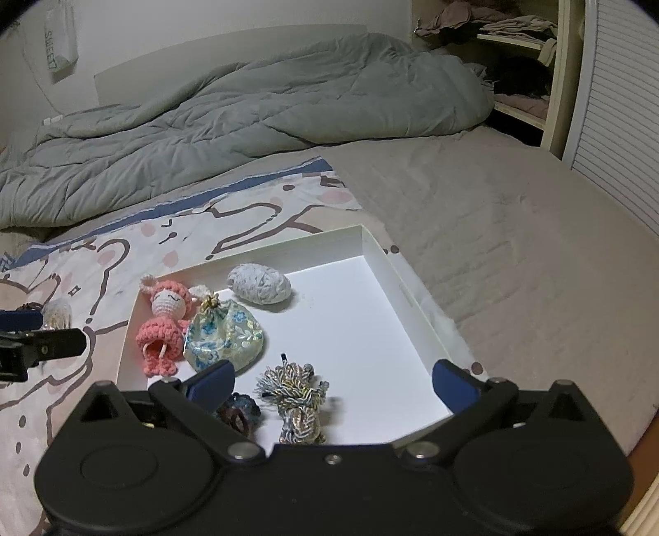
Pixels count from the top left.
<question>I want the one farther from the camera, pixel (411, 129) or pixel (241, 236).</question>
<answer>pixel (411, 129)</answer>
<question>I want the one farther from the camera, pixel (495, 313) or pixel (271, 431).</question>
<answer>pixel (495, 313)</answer>
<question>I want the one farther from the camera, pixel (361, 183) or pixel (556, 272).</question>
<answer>pixel (361, 183)</answer>
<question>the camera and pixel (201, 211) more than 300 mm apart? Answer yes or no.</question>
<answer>yes</answer>
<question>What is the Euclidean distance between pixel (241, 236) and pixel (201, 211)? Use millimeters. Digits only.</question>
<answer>146</answer>
